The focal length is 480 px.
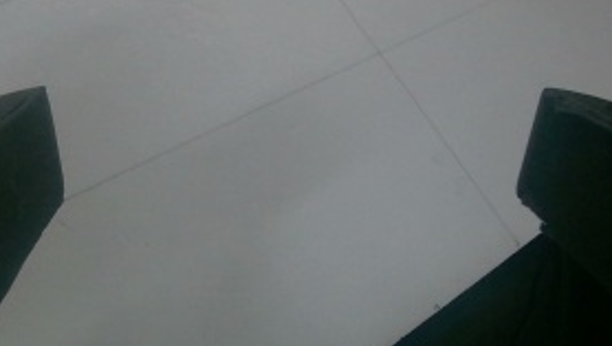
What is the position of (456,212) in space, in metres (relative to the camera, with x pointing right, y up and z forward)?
(0.065, -0.017, 0.215)

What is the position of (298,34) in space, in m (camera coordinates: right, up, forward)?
(-0.004, 0.066, 0.225)

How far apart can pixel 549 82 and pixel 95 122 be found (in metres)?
0.223

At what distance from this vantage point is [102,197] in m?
0.174

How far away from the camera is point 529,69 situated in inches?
10.12

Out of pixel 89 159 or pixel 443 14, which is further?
pixel 443 14

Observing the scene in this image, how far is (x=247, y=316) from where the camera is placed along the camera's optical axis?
0.175m

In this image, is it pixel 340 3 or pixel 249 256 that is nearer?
pixel 249 256

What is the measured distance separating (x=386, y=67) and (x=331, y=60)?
0.028 metres

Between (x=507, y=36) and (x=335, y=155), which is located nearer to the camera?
(x=335, y=155)

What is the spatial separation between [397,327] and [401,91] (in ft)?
0.347

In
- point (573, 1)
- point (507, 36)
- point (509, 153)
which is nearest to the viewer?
point (509, 153)

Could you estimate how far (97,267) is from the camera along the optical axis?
0.541 feet

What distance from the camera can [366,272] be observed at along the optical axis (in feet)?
0.637

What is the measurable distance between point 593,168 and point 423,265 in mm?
128

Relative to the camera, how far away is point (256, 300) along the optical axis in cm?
17.8

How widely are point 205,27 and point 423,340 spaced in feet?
0.525

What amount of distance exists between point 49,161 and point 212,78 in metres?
0.128

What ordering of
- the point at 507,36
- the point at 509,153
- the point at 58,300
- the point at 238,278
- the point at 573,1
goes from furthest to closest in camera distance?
the point at 573,1, the point at 507,36, the point at 509,153, the point at 238,278, the point at 58,300

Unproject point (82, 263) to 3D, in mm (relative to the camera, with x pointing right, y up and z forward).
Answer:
(-79, -32, 164)

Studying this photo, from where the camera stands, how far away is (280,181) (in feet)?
0.645

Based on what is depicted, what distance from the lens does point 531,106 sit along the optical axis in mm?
249

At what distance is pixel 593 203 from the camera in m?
0.081
